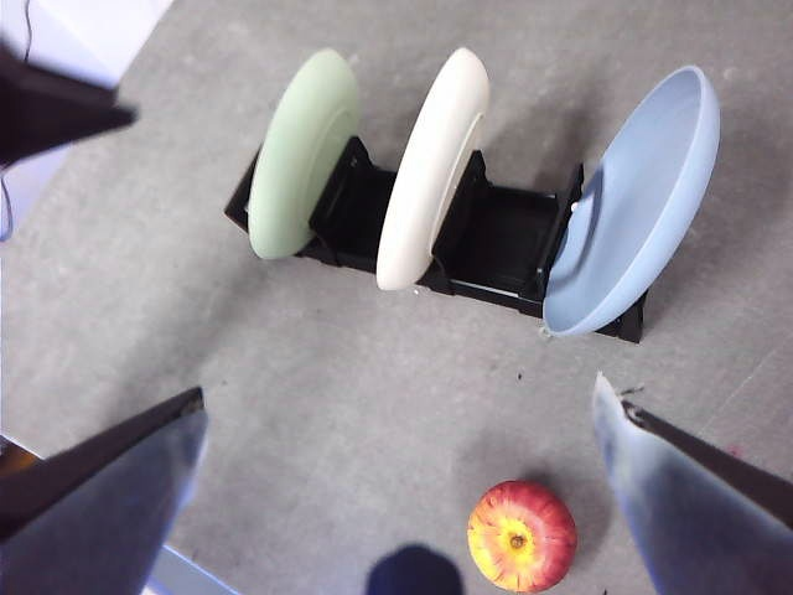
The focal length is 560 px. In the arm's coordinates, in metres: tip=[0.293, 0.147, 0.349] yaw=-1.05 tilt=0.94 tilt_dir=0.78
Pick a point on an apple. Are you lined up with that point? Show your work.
Apple: at (522, 527)
Going straight down, the gripper lands at: (539, 539)
Gap right in the picture ~ -0.010 m
Gap up in the picture ~ 0.007 m
Picture right, in the arm's axes = (cos(yaw), sin(yaw)) = (cos(-1.05), sin(-1.05)) = (0.498, -0.867)
Picture up, in the arm's axes = (-sin(yaw), cos(yaw)) = (0.867, 0.498)
Move = gap right * picture right + gap up * picture up = -0.010 * (0.498, -0.867) + 0.007 * (0.867, 0.498) = (0.001, 0.012) m
New position = tip + move = (0.293, 0.147) + (0.001, 0.012) = (0.294, 0.159) m
Length of the move = sqrt(0.001**2 + 0.012**2) = 0.012 m
Lined up (within 0.02 m)? 0.012 < 0.02, so yes
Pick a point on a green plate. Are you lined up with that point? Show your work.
Green plate: at (315, 120)
Going straight down, the gripper lands at: (539, 539)
Gap right in the picture ~ -0.135 m
Gap up in the picture ~ 0.308 m
Picture right, in the arm's axes = (cos(yaw), sin(yaw)) = (cos(-1.05), sin(-1.05)) = (0.498, -0.867)
Picture up, in the arm's axes = (-sin(yaw), cos(yaw)) = (0.867, 0.498)
Move = gap right * picture right + gap up * picture up = -0.135 * (0.498, -0.867) + 0.308 * (0.867, 0.498) = (0.200, 0.270) m
New position = tip + move = (0.293, 0.147) + (0.200, 0.270) = (0.493, 0.417) m
Length of the move = sqrt(0.200**2 + 0.270**2) = 0.336 m
Lined up (within 0.02 m)? 0.336 >= 0.02, so no
